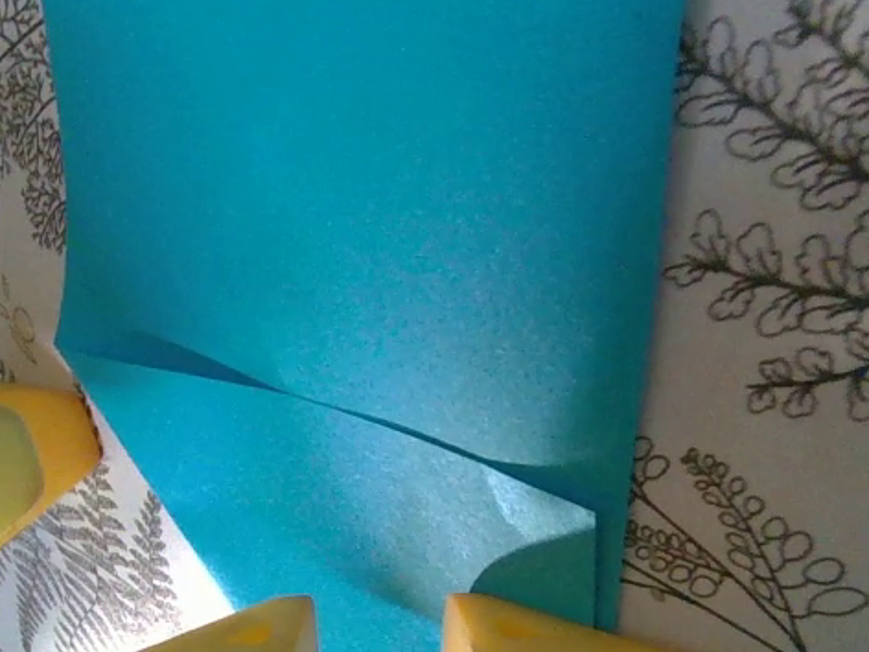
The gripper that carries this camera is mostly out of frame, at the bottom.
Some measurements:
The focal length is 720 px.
- how do i move the hand so it points straight at the teal paper at pixel x=367, y=140, left/right and up/down
Options: 0.2 centimeters to the left, 6.0 centimeters up | 0.2 centimeters to the left, 6.0 centimeters down
- 0.2 centimeters to the left, 6.0 centimeters up
- how much further forward from fingertips to the teal paper at pixel x=367, y=140
Options: 1.3 centimeters | 2.8 centimeters
- 1.3 centimeters
